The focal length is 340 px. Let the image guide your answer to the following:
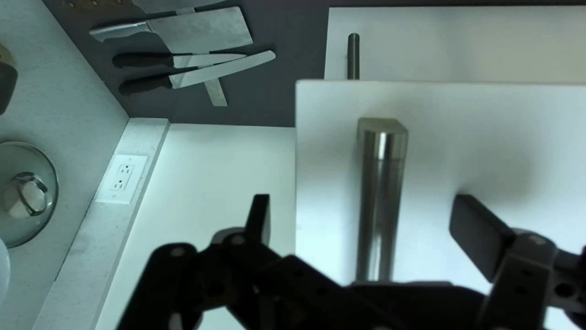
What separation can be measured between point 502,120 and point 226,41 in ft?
1.802

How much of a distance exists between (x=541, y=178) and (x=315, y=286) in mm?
127

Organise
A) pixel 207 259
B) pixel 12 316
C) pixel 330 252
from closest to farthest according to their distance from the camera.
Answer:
pixel 207 259
pixel 330 252
pixel 12 316

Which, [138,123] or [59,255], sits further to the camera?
[138,123]

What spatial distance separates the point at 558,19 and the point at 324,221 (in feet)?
1.851

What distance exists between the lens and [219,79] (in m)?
0.697

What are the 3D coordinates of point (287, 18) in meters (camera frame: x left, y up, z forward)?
(0.014, 0.247, 0.561)

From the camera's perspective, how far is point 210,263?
110mm

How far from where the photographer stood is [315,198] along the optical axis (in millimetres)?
162

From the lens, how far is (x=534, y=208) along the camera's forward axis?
15.5 centimetres

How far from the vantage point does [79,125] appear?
67.8cm

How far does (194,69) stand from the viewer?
26.42 inches

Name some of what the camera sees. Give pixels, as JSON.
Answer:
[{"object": "vertical metal handle", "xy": [382, 201]}]

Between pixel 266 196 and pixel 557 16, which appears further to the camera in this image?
pixel 557 16

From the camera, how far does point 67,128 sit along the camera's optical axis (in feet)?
2.129

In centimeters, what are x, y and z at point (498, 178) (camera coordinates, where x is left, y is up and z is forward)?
(-9.2, -0.6, 15.2)

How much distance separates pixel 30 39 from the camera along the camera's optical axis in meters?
0.563

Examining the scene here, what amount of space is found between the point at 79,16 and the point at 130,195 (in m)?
0.357
